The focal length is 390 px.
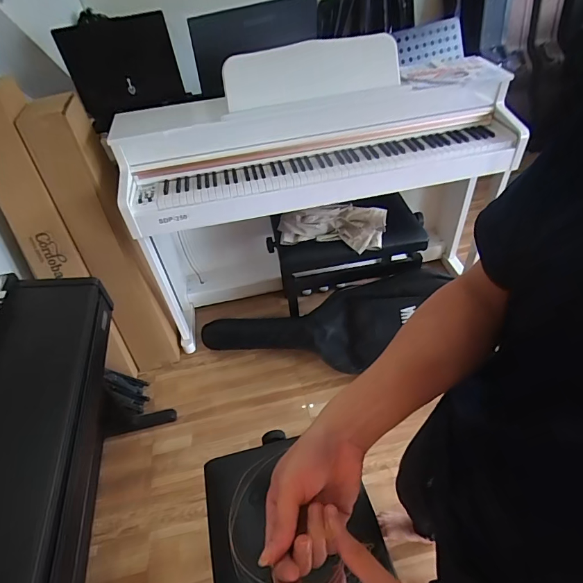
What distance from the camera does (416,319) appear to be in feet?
1.44

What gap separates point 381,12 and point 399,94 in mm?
1419

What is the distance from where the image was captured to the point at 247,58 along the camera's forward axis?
3.914ft

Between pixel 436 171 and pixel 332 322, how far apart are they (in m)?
0.63

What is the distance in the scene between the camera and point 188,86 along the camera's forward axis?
2036 millimetres

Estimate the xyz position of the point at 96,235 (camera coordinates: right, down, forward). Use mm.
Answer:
(-702, -201, 1409)

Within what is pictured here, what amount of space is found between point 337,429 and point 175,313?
141.7 centimetres

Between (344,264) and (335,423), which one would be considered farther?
(344,264)

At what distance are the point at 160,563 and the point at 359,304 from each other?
1.04 m

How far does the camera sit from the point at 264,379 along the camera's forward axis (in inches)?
63.38

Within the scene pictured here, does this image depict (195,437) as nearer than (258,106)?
No

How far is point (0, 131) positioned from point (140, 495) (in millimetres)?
1252

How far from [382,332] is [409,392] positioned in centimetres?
107.1

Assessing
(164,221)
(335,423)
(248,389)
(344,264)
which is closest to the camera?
(335,423)

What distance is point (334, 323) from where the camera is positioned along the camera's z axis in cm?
144.1

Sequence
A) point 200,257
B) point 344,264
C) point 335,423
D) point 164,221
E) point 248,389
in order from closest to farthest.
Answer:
point 335,423 → point 164,221 → point 344,264 → point 248,389 → point 200,257

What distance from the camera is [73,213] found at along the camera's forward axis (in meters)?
1.36

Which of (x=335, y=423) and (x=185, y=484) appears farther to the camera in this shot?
(x=185, y=484)

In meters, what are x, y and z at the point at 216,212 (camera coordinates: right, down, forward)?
(-0.245, -0.261, 1.284)

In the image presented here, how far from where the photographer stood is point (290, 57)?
118.5 cm

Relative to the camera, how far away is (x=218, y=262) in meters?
1.84

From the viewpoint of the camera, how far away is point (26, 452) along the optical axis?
78.8 cm

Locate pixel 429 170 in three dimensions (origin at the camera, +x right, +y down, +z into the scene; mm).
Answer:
(462, -404, 1304)
